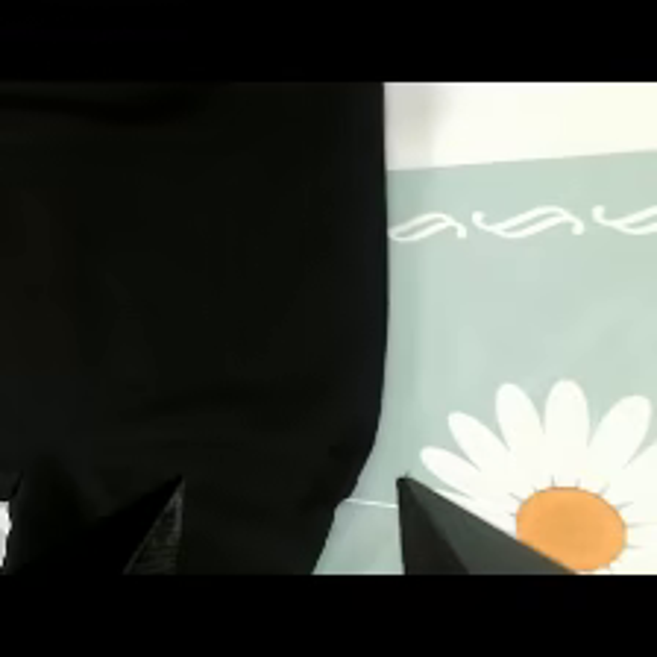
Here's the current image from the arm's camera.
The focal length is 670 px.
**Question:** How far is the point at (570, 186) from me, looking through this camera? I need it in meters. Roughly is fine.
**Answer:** 0.21m or so.

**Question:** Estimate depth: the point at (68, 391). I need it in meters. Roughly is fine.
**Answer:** 0.32m or so.

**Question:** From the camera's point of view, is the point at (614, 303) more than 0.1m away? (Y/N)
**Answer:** Y

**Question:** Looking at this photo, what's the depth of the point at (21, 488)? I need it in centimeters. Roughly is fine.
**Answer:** About 34cm.

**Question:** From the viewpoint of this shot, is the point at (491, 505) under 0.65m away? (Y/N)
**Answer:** Y

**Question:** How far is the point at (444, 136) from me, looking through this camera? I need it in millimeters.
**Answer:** Maybe 213mm.

